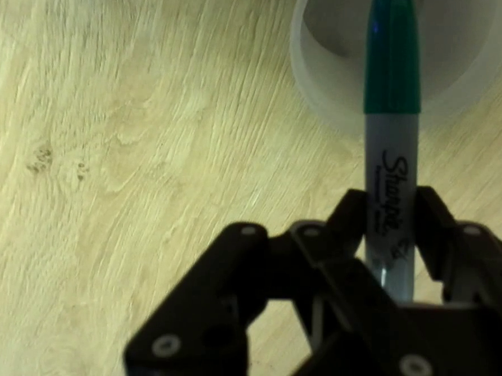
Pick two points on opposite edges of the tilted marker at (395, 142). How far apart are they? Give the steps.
Physical span ~ 1.9 cm
Endpoints: (365, 142), (418, 142)
Apparent span = 418 - 365 = 53 px
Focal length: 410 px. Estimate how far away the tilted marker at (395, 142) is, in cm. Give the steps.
Depth = focal length * physical span / apparent span = 410 * 1.9 / 53 = 14.7 cm
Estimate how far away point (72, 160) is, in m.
0.260
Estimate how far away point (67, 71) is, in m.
0.225
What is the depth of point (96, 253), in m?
0.315
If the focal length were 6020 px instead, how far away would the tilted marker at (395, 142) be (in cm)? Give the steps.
Depth = focal length * physical span / apparent span = 6020 * 1.9 / 53 = 215.8 cm
